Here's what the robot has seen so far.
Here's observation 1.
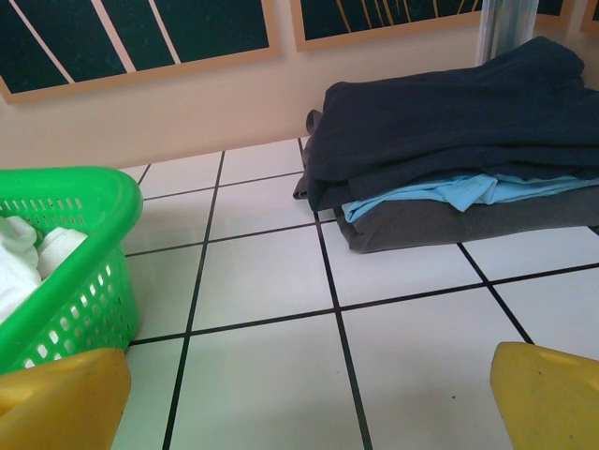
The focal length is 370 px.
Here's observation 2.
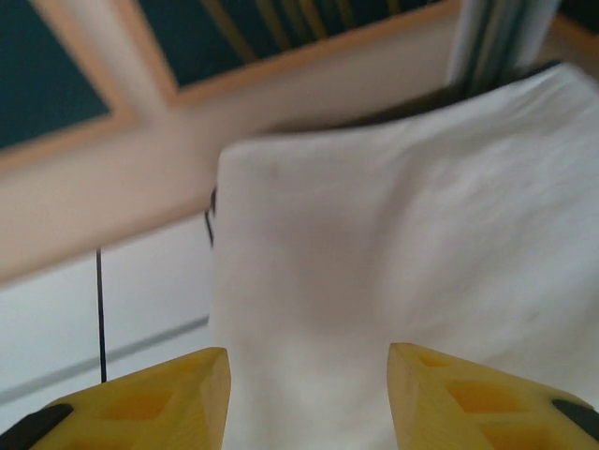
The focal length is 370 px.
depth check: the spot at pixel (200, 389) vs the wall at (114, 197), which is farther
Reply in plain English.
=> Of the spot at pixel (200, 389) and the wall at (114, 197), the more distant from the viewpoint is the wall at (114, 197).
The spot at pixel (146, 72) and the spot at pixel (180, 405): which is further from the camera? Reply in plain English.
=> Of the spot at pixel (146, 72) and the spot at pixel (180, 405), the more remote from the camera is the spot at pixel (146, 72).
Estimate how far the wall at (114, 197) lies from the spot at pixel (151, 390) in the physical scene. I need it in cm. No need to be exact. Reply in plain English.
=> Measured point to point, the spot at pixel (151, 390) and the wall at (114, 197) are 25 centimetres apart.
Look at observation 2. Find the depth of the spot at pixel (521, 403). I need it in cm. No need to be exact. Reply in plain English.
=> The estimated depth of the spot at pixel (521, 403) from the camera is 6 centimetres.
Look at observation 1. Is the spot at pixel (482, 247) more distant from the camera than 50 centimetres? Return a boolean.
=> false
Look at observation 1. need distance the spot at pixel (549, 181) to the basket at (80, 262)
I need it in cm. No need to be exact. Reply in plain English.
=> The straight-line distance between the spot at pixel (549, 181) and the basket at (80, 262) is 28 centimetres.
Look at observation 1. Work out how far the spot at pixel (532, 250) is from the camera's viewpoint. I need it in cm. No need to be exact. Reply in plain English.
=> The distance from the camera to the spot at pixel (532, 250) comes out to 26 centimetres.
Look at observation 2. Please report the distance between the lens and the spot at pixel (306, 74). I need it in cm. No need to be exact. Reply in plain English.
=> Along the camera's viewing axis, the spot at pixel (306, 74) is 26 centimetres out.
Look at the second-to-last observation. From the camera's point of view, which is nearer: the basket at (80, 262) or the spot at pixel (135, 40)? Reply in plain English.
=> Weighing the basket at (80, 262) against the spot at pixel (135, 40) for camera distance, the nearer is the basket at (80, 262).
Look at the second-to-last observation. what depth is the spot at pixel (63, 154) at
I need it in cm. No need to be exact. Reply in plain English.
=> The spot at pixel (63, 154) lies at roughly 47 centimetres from the camera.
